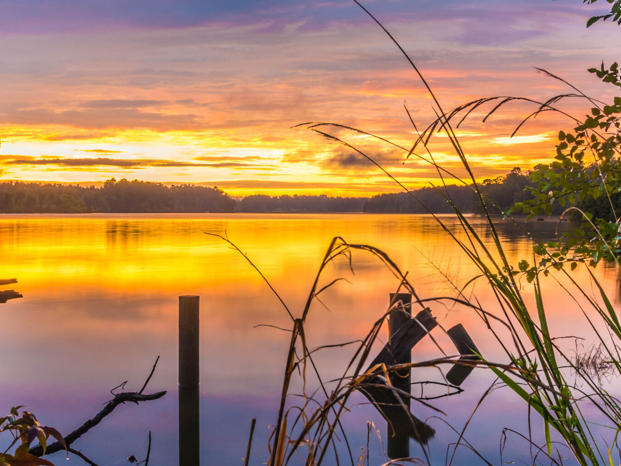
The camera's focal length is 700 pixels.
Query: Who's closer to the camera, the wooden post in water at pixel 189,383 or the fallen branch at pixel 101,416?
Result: fallen branch
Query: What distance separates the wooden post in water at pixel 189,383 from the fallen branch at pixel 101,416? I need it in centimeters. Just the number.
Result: 76.6
